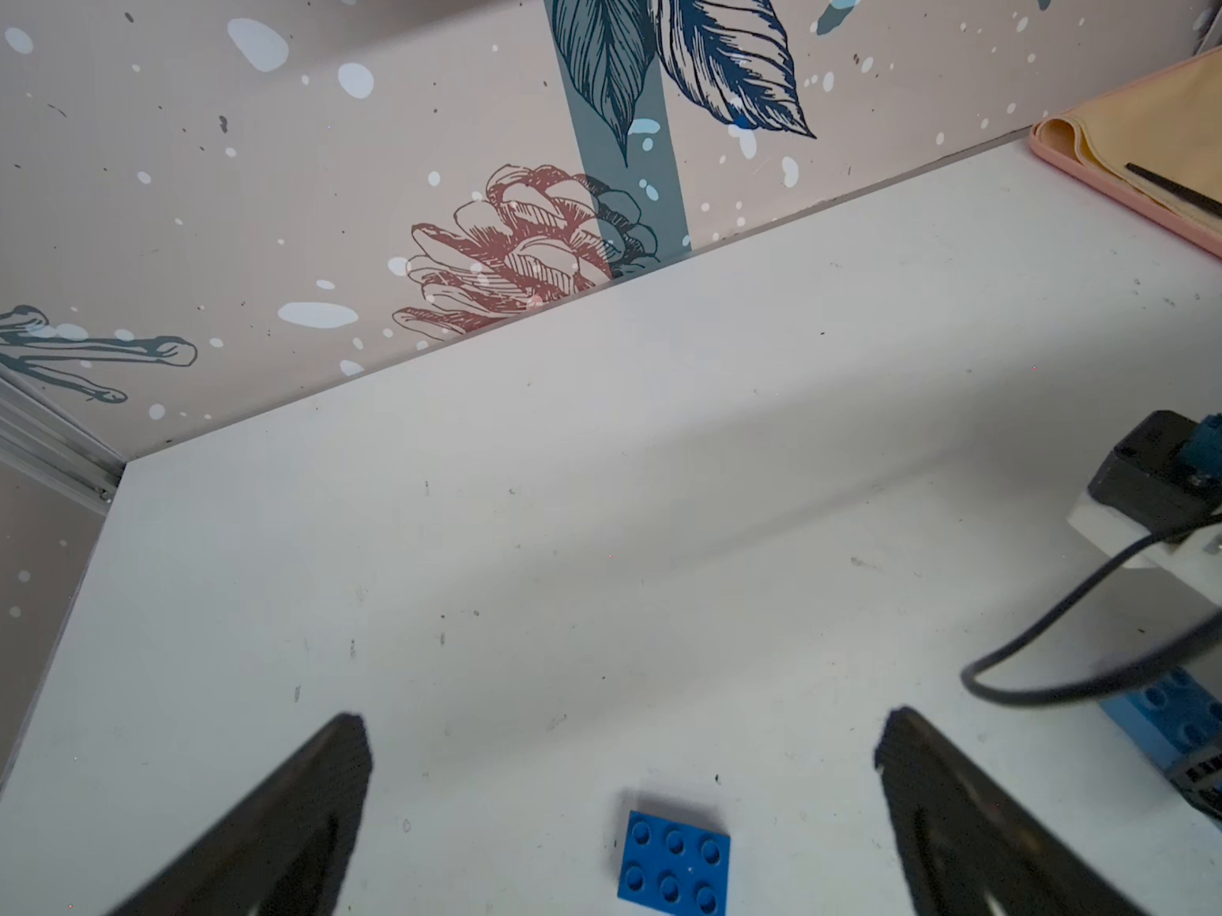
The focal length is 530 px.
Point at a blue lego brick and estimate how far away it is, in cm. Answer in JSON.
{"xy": [674, 871], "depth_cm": 23.9}
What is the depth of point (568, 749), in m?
0.290
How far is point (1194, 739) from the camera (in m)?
0.217
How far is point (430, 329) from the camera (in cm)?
53.7
